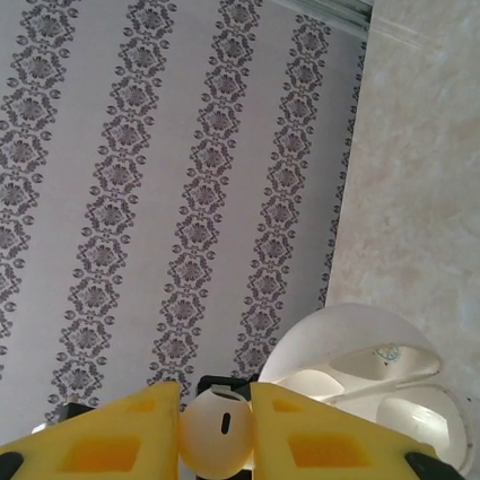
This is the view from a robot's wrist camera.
- range to the lid at (347, 350): 9.4 cm
- the lid at (347, 350) breadth: 2.0 cm
